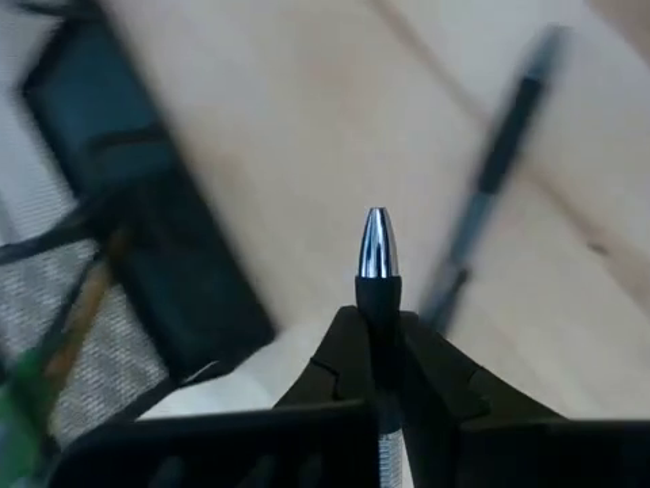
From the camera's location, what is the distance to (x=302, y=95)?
18.9 cm

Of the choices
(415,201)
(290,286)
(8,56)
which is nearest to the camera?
(415,201)

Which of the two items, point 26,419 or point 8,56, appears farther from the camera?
point 8,56

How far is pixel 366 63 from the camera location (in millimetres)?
170

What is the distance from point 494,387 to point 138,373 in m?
0.216

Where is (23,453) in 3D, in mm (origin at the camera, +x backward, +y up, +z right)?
(-180, -84, -121)

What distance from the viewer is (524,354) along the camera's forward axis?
17.1 cm

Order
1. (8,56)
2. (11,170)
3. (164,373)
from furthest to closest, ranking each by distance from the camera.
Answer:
(11,170), (8,56), (164,373)

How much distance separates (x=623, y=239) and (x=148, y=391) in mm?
227

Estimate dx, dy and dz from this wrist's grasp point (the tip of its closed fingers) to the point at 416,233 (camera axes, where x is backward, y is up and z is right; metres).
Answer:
(-0.072, 0.024, 0.023)

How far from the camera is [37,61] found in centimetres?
27.2

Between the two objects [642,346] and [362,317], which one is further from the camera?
[642,346]

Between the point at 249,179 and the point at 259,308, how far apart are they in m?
0.070

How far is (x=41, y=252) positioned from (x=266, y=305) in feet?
0.411

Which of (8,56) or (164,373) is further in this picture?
(8,56)

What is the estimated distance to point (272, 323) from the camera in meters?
0.238

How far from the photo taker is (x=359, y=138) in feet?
0.595

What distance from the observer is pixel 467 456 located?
0.182 feet

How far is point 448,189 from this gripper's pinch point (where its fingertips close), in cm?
7.9

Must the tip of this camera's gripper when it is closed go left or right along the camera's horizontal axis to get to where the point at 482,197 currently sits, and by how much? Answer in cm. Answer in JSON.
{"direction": "right", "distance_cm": 4.4}

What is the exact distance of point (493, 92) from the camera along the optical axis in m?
0.150

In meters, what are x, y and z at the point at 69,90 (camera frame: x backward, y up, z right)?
(-0.263, 0.090, -0.149)

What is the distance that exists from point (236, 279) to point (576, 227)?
163 mm

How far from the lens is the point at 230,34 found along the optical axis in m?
0.198

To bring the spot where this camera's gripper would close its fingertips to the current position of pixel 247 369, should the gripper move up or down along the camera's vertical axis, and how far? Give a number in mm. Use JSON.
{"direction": "down", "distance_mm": 53}

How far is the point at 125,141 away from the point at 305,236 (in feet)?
0.401

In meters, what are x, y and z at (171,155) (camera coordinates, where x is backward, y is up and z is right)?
(-0.233, 0.046, -0.080)
